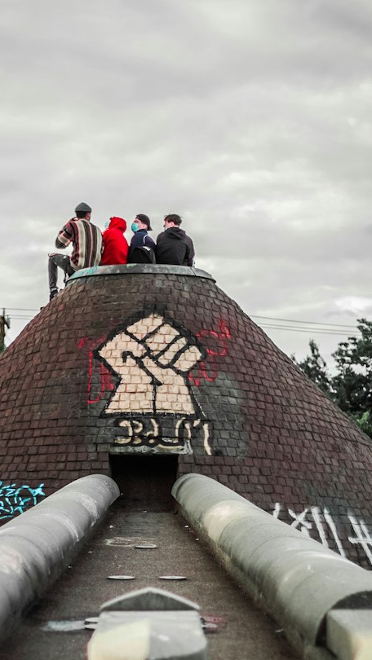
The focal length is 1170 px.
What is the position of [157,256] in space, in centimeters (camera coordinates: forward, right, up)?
(1637, -40, 100)

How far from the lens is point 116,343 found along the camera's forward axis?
49.3ft

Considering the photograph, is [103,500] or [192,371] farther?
[192,371]

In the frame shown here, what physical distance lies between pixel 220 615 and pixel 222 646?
848mm

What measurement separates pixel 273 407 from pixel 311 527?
6.36ft

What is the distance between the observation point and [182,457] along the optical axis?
1419 cm

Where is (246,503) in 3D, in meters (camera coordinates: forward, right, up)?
(10.48, 0.55, -1.56)

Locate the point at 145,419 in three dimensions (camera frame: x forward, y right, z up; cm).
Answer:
(1442, -50, -110)

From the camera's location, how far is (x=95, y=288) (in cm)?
1600

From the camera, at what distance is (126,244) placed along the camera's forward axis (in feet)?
54.9

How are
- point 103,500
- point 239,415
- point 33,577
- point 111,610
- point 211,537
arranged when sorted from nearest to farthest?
point 111,610 → point 33,577 → point 211,537 → point 103,500 → point 239,415

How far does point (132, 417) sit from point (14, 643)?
798 centimetres

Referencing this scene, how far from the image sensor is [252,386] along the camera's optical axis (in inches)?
607

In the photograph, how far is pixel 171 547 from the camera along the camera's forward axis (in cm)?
1034

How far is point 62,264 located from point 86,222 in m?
0.88

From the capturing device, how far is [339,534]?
46.7ft

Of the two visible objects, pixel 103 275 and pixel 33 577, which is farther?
pixel 103 275

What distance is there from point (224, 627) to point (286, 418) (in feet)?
27.8

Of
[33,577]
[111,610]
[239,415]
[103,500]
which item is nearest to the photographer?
[111,610]

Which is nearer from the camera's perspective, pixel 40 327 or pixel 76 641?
pixel 76 641

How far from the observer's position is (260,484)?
14.3 m

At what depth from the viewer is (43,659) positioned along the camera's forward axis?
20.0 feet

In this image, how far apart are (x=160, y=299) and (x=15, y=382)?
2197 mm
